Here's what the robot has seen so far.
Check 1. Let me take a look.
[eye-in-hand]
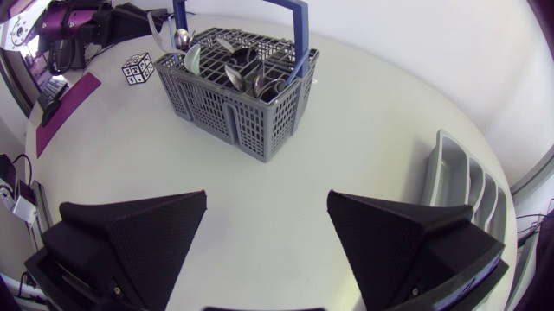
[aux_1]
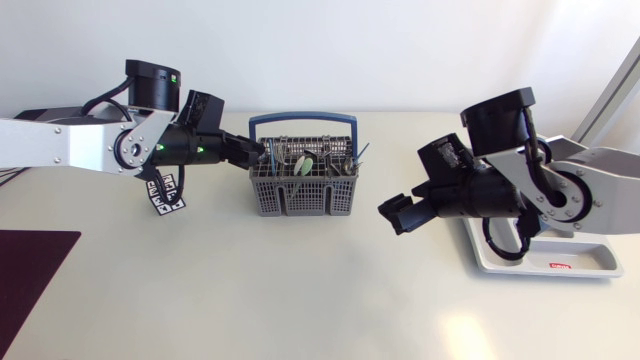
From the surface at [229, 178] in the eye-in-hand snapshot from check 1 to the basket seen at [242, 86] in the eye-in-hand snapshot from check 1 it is 5.3 inches.
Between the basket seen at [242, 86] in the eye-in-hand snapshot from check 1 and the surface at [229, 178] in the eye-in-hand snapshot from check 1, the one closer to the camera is the basket seen at [242, 86] in the eye-in-hand snapshot from check 1.
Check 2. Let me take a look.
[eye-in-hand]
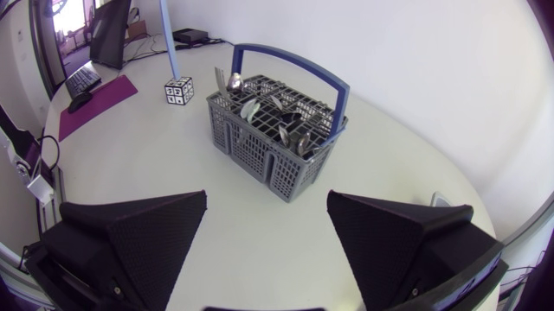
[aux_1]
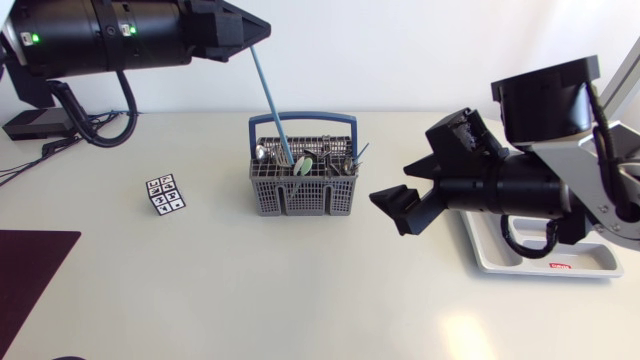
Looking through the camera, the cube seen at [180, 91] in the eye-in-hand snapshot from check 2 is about 18.8 inches away.
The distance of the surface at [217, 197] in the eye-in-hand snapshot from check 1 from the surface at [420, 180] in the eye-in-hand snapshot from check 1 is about 13.3 inches.
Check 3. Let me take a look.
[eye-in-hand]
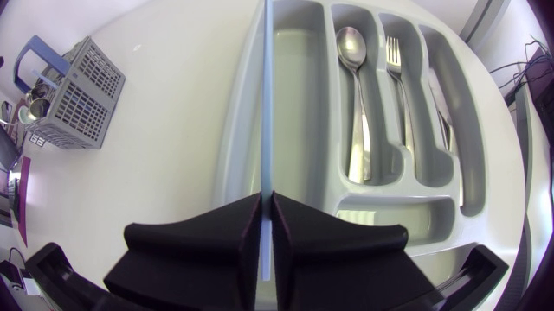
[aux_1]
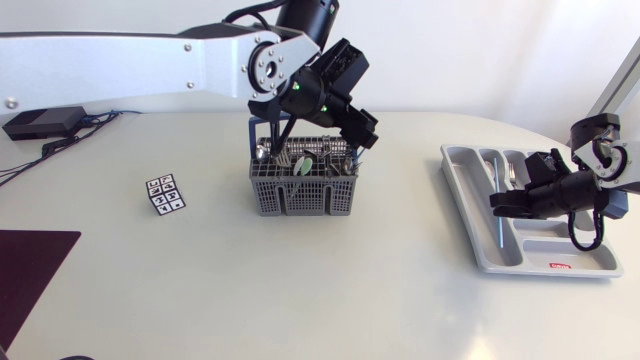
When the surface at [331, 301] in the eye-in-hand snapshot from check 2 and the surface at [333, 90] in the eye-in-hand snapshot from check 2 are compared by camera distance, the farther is the surface at [333, 90] in the eye-in-hand snapshot from check 2.
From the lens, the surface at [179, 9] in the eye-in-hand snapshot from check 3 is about 13.5 inches away.
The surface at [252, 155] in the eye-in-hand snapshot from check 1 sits 11.7 inches from the camera.
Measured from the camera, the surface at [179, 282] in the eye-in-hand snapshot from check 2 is 8.5 inches away.
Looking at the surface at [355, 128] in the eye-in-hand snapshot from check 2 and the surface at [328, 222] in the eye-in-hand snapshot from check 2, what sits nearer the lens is the surface at [328, 222] in the eye-in-hand snapshot from check 2.
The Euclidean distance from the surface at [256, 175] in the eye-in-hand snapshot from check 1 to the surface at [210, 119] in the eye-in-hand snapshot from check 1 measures 4.3 inches.
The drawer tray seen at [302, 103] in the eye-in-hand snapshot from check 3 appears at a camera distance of 8.3 inches.
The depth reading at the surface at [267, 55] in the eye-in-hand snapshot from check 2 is 32.4 inches.
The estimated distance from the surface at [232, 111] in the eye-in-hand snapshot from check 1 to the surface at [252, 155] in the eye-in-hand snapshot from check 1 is 3.1 inches.
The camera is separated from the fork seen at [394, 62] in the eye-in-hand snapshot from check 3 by 8.1 inches.
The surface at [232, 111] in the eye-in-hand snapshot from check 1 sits 9.9 inches from the camera.
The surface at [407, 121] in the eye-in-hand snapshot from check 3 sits 7.2 inches from the camera.
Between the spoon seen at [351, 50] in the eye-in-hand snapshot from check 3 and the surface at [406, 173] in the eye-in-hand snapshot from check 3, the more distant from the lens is the spoon seen at [351, 50] in the eye-in-hand snapshot from check 3.
